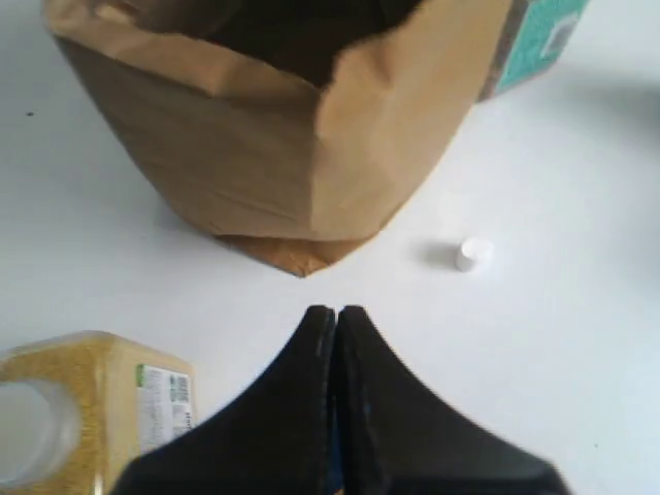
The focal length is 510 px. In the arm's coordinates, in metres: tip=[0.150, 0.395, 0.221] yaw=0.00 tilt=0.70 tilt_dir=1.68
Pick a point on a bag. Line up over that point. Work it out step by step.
Bag: pixel (257, 154)
Spot straight below the gripper: (353, 394)
Error right in the picture ~ -0.033 m
Error up in the picture ~ 0.082 m
Picture right, in the arm's axes = (cos(yaw), sin(yaw)) = (cos(0.00), sin(0.00)) = (1.000, 0.000)
Picture up, in the arm's axes = (-sin(yaw), cos(yaw)) = (0.000, 1.000)
Move = error right * picture right + error up * picture up = -0.033 * (1.000, 0.000) + 0.082 * (0.000, 1.000) = (-0.033, 0.082) m
Goal = tip + move = (0.150, 0.395) + (-0.033, 0.082) = (0.117, 0.477) m
Length of the move = sqrt((-0.033)**2 + 0.082**2) = 0.088 m
Lined up before moving (within 0.02 m)? 0.088 >= 0.02, so no
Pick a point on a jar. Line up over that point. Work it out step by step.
Jar: pixel (81, 401)
Spot straight below the gripper: (353, 394)
Error right in the picture ~ -0.109 m
Error up in the picture ~ -0.007 m
Picture right, in the arm's axes = (cos(yaw), sin(yaw)) = (cos(0.00), sin(0.00)) = (1.000, 0.000)
Picture up, in the arm's axes = (-sin(yaw), cos(yaw)) = (0.000, 1.000)
Move = error right * picture right + error up * picture up = -0.109 * (1.000, 0.000) + (-0.007) * (0.000, 1.000) = (-0.109, -0.007) m
Goal = tip + move = (0.150, 0.395) + (-0.109, -0.007) = (0.041, 0.388) m
Length of the move = sqrt((-0.109)**2 + (-0.007)**2) = 0.109 m
Lined up before moving (within 0.02 m)? 0.109 >= 0.02, so no
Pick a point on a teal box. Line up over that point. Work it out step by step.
Teal box: pixel (535, 36)
Spot straight below the gripper: (353, 394)
Error right in the picture ~ 0.127 m
Error up in the picture ~ 0.236 m
Picture right, in the arm's axes = (cos(yaw), sin(yaw)) = (cos(0.00), sin(0.00)) = (1.000, 0.000)
Picture up, in the arm's axes = (-sin(yaw), cos(yaw)) = (0.000, 1.000)
Move = error right * picture right + error up * picture up = 0.127 * (1.000, 0.000) + 0.236 * (0.000, 1.000) = (0.127, 0.236) m
Goal = tip + move = (0.150, 0.395) + (0.127, 0.236) = (0.277, 0.631) m
Length of the move = sqrt(0.127**2 + 0.236**2) = 0.268 m
Lined up before moving (within 0.02 m)? 0.268 >= 0.02, so no
